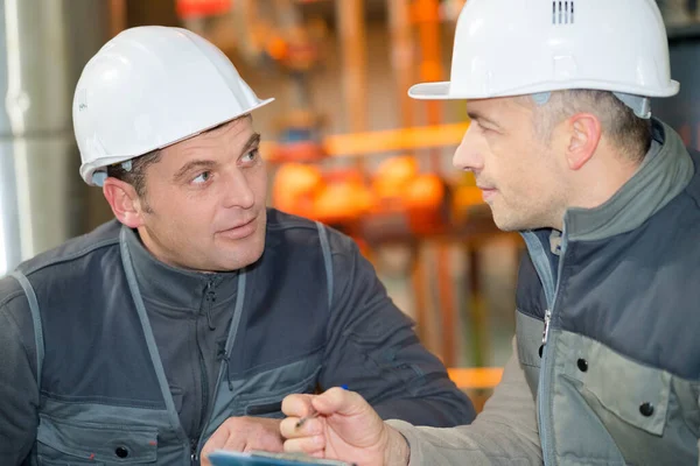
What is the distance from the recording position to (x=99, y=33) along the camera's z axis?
10.7 ft

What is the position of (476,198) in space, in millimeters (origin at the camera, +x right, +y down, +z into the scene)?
(627, -170, 4949)

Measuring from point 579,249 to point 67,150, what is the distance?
1881mm

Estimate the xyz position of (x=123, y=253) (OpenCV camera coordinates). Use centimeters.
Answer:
(-57, 5, 250)

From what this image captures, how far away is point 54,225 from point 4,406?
945 mm

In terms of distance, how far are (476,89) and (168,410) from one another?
1.05 m

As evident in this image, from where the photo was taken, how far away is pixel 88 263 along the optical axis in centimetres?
249

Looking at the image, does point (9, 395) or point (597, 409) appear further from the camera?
point (9, 395)

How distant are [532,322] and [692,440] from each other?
46 cm

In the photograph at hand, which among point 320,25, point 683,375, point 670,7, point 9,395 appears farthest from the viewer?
point 320,25

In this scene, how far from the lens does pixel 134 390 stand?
238 centimetres

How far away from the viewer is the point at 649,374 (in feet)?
5.75

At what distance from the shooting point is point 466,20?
79.3 inches

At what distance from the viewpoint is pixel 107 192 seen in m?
2.49

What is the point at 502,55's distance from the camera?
1933mm

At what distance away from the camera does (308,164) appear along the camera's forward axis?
5328 mm

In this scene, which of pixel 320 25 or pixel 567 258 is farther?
pixel 320 25

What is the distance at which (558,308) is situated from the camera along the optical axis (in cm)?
192

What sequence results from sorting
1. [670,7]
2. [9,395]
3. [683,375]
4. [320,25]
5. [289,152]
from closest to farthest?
[683,375], [9,395], [670,7], [289,152], [320,25]

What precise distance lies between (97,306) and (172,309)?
187mm

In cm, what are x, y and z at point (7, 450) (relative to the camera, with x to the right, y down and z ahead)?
(-79, 50, 230)

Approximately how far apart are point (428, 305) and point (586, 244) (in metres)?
4.30

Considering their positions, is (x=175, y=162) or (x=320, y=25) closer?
(x=175, y=162)
